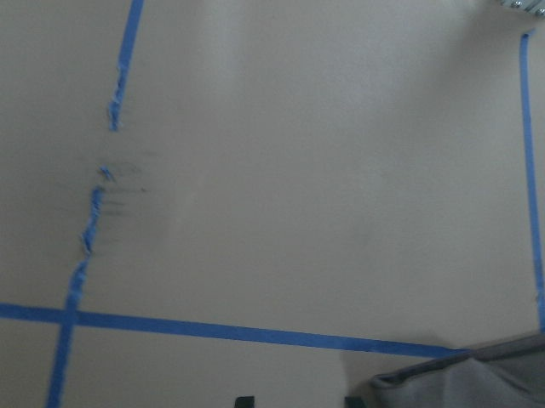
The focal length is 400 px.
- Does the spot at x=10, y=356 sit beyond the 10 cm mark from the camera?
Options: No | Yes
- Yes
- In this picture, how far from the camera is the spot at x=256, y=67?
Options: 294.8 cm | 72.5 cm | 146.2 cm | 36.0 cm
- 36.0 cm
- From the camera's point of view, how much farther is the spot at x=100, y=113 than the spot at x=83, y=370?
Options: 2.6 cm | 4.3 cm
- 4.3 cm
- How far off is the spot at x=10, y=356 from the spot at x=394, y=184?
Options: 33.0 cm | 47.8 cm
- 33.0 cm
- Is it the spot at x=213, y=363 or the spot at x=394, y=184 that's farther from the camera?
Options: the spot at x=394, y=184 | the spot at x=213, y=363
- the spot at x=394, y=184
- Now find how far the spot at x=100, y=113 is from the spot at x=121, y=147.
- 3.4 cm
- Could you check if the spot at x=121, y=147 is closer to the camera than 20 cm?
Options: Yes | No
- No
